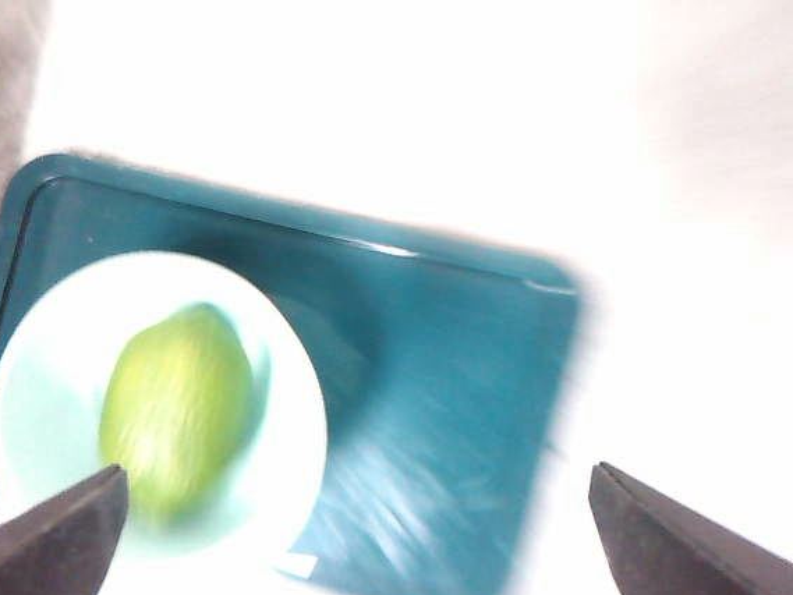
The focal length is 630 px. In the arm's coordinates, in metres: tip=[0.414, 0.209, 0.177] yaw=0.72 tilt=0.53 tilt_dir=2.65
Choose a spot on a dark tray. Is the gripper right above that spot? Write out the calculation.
Dark tray: pixel (435, 335)
Going straight down, the gripper lands at: (424, 443)
Offset right in the image ≈ 0.005 m
Offset up in the image ≈ 0.046 m
Image right, in the arm's axes = (cos(yaw), sin(yaw)) = (cos(0.72), sin(0.72)) = (0.752, 0.659)
Image up, in the arm's axes = (-sin(yaw), cos(yaw)) = (-0.659, 0.752)
Move = offset right · image right + offset up · image up = 0.005 · (0.752, 0.659) + 0.046 · (-0.659, 0.752) = (-0.027, 0.038) m
Goal = tip + move = (0.414, 0.209) + (-0.027, 0.038) = (0.387, 0.247) m
Distance to move = √((-0.027)² + 0.038²) = 0.047 m
Lined up (within 0.02 m)? 0.047 ≥ 0.02, so no
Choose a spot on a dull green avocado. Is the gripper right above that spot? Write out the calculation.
Dull green avocado: pixel (177, 396)
Going straight down, the gripper lands at: (424, 443)
Offset right in the image ≈ -0.081 m
Offset up in the image ≈ 0.017 m
Image right, in the arm's axes = (cos(yaw), sin(yaw)) = (cos(0.72), sin(0.72)) = (0.752, 0.659)
Image up, in the arm's axes = (-sin(yaw), cos(yaw)) = (-0.659, 0.752)
Move = offset right · image right + offset up · image up = -0.081 · (0.752, 0.659) + 0.017 · (-0.659, 0.752) = (-0.072, -0.041) m
Goal = tip + move = (0.414, 0.209) + (-0.072, -0.041) = (0.342, 0.168) m
Distance to move = √((-0.072)² + (-0.041)²) = 0.083 m
Lined up (within 0.02 m)? 0.083 ≥ 0.02, so no
